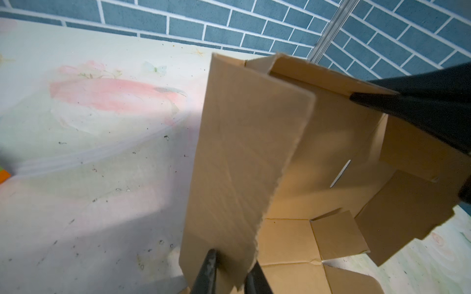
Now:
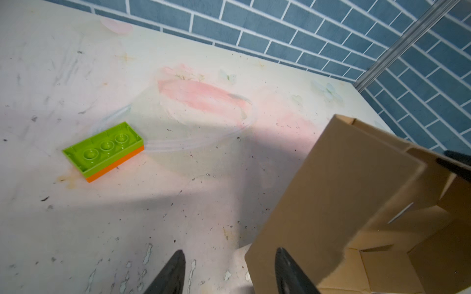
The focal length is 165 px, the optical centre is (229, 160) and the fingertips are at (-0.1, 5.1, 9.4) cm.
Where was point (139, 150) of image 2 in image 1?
[4, 178]
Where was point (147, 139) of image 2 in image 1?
[22, 160]
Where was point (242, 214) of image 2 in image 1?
[166, 230]
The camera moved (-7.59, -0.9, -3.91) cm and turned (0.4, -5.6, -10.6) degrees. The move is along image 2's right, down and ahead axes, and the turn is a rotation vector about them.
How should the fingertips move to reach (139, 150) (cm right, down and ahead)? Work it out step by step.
Match in image 1: (4, 178)
Lens distortion: small
Without the rotation = (4, 178) rotated by (-0.4, 5.6, 10.6) degrees = (45, 141)
Parallax in x = 45 - 139 = -94 px
Pixels from centre = 45 - 229 = -184 px
Depth = (focal length * move right - pixels from centre * move ahead) / parallax = (165 * (-7.59) - (-184) * (-3.91)) / (-94) = (-1252.35 - 719.44) / (-94) = -1971.79 / (-94) = 21.0 cm
Right of the camera = (x - centre x) * depth / focal length = (139 - 229) * 21.0 / 165 = -11.5 cm
Down from the camera = (y - centre y) * depth / focal length = (150 - 160) * 21.0 / 165 = -1.3 cm
Offset = (right, down, depth) - fingertips = (-11.5, -1.3, 21.0) - (-0.1, 5.1, 9.4) = (-11.4, -6.4, 11.6) cm
Between the fingers? no
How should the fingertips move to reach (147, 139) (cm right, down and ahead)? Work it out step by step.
Match in image 1: (22, 160)
Lens distortion: small
Without the rotation = (22, 160) rotated by (-0.4, 5.6, 10.6) degrees = (62, 128)
Parallax in x = 62 - 147 = -85 px
Pixels from centre = 62 - 229 = -167 px
Depth = (focal length * move right - pixels from centre * move ahead) / parallax = (165 * (-7.59) - (-167) * (-3.91)) / (-85) = (-1252.35 - 652.97) / (-85) = -1905.32 / (-85) = 22.4 cm
Right of the camera ≈ -11.0 cm
Down from the camera ≈ -2.7 cm
Offset = (right, down, depth) - fingertips = (-11.0, -2.7, 22.4) - (-0.1, 5.1, 9.4) = (-10.9, -7.8, 13.0) cm
Between the fingers? no
